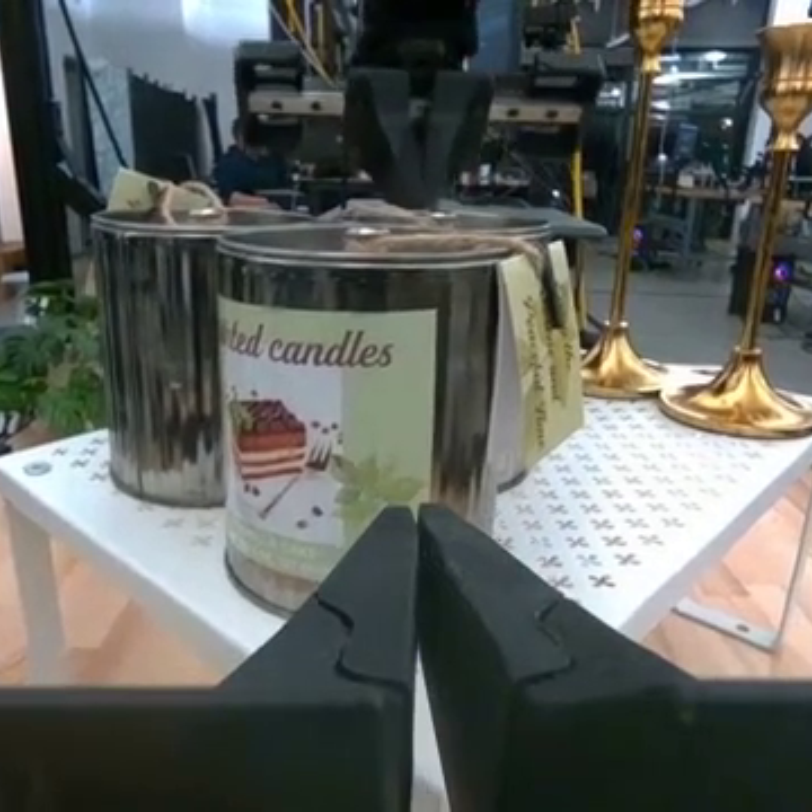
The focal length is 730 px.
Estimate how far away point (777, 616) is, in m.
0.416
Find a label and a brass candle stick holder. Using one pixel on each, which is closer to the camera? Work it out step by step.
Label: pixel (325, 371), depth ≈ 15.7 cm
Brass candle stick holder: pixel (738, 407), depth ≈ 31.6 cm
Compare the depths: 15.7 < 31.6
Answer: label
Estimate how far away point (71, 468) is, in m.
0.269
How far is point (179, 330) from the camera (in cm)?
21.9
